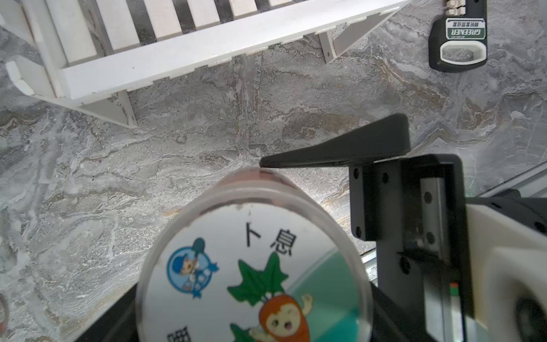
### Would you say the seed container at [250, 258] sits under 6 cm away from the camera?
No

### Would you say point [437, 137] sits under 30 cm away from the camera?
No

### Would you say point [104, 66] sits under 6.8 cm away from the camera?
No

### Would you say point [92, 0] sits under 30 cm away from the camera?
Yes

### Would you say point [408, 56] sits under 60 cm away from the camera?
Yes

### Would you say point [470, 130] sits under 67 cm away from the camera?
Yes

